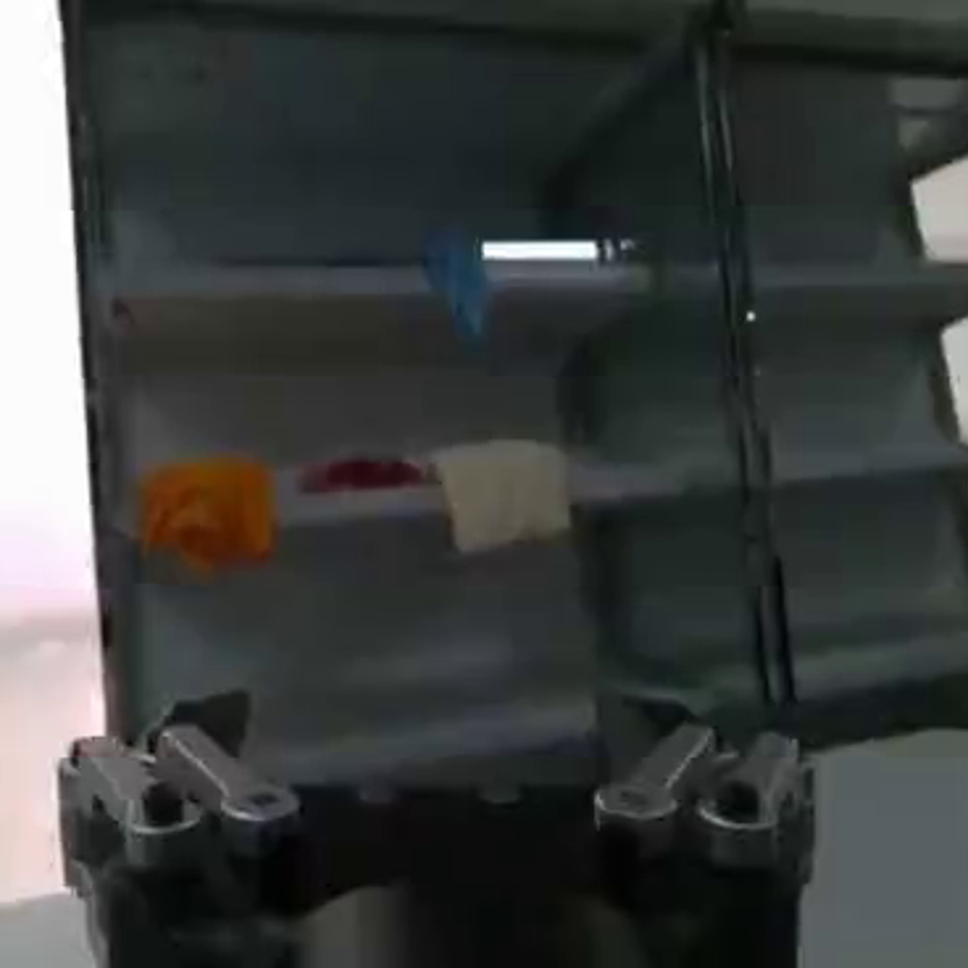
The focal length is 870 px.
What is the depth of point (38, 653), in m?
1.681
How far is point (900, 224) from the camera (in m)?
1.985
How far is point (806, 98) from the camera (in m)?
1.566
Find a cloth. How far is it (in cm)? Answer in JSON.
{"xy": [501, 474], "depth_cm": 131.8}
